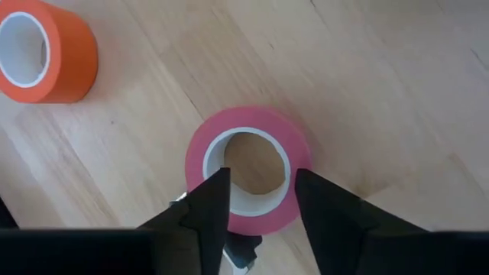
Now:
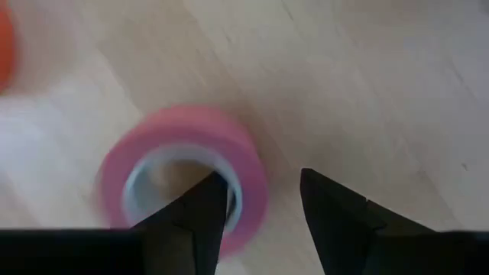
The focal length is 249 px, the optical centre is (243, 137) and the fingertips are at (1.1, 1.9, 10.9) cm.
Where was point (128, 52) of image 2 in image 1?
[184, 60]
